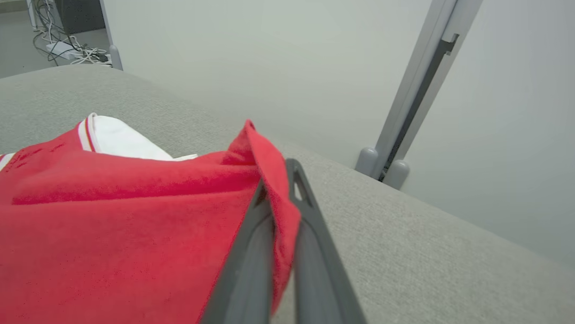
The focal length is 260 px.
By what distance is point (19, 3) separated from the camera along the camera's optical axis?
6.404 ft

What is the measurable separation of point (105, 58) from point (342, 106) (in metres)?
1.335

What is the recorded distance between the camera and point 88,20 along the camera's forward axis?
165.2 cm

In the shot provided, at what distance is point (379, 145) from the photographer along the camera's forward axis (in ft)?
1.864

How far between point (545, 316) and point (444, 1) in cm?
42.1

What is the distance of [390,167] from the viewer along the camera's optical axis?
575mm

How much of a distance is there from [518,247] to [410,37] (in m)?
0.348

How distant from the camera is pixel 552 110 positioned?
1.253ft

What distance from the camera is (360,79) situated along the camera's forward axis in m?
0.519

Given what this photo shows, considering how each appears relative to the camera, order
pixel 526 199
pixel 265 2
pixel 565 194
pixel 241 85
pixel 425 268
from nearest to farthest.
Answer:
pixel 425 268 → pixel 565 194 → pixel 526 199 → pixel 265 2 → pixel 241 85

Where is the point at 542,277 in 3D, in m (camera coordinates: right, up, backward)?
(0.238, -0.108, -0.236)

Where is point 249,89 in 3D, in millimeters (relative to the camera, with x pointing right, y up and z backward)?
(-99, 191, -683)

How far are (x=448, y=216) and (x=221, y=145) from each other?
0.920ft

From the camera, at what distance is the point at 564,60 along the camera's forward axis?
347 mm

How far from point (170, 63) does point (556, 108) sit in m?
0.912

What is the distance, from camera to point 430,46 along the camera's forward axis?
0.433 metres

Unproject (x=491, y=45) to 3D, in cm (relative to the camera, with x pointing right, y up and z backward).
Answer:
(31.2, 17.7, -38.4)

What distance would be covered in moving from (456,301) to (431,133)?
367 mm

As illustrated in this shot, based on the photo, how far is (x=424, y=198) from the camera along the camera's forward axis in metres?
0.569

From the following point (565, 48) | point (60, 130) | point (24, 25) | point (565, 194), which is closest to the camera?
point (60, 130)

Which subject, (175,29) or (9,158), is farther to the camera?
(175,29)

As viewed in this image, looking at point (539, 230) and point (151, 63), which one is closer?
point (539, 230)

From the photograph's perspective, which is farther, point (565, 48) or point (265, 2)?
point (265, 2)
